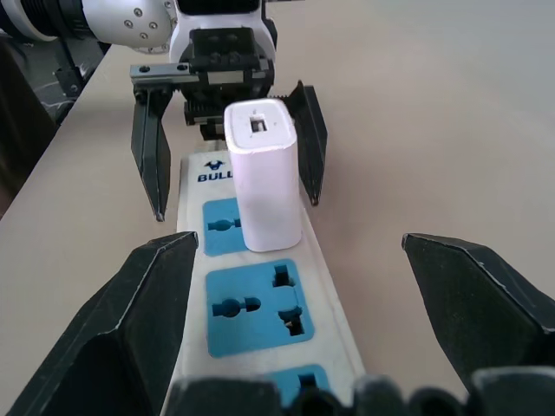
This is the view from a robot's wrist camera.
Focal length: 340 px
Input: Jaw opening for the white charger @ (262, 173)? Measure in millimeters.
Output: 23 mm
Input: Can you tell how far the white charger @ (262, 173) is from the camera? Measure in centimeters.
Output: 11.8 cm
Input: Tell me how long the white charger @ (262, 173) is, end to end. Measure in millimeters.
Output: 60 mm
